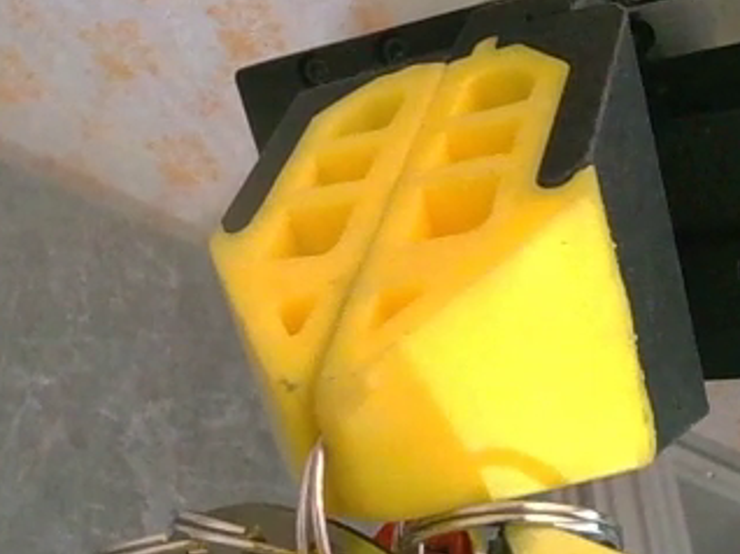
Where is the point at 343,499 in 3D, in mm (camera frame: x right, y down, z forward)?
(-3, 22, 91)

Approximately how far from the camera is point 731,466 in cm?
82.4

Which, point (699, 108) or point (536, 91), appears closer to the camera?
point (536, 91)

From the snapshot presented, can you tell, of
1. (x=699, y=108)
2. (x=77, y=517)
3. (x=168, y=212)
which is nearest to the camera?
(x=699, y=108)

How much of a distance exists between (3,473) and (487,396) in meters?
0.46

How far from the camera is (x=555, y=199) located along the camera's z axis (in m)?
0.09

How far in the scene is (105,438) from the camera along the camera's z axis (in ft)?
1.78

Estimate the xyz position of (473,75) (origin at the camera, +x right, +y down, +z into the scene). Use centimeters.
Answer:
(1.4, -2.7, 12.2)

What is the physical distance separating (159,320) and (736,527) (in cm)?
51.1

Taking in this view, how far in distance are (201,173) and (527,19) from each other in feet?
1.96

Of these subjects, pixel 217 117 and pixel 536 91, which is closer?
pixel 536 91

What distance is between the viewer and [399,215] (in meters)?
0.10

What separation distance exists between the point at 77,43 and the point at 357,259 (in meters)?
0.60

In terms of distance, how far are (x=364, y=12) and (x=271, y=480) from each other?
31.2cm

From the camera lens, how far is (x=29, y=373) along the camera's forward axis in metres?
0.55

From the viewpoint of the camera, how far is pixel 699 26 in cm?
14.1

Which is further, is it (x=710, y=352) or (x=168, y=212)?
(x=168, y=212)

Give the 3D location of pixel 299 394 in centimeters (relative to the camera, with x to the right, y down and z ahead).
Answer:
(-0.7, 1.1, 9.0)

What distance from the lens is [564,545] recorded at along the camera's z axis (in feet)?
0.28

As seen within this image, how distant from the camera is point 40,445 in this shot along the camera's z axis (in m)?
0.52

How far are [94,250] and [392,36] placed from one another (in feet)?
1.72

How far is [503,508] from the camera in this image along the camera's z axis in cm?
9.4

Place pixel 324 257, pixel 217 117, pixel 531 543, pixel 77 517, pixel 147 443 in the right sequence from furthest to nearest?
pixel 217 117 > pixel 147 443 > pixel 77 517 > pixel 324 257 > pixel 531 543
